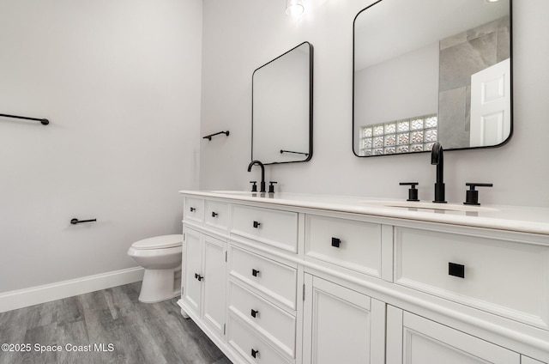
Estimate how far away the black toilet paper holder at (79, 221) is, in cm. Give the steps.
Endpoints: (69, 221), (96, 221)
Physical size ~ 22.0 cm
Size in the image = 96 - 69 = 27 px
Focal length ~ 250 px
Distance = focal length * physical size / size in the image = 250 * 22.0 / 27 = 203.7 cm
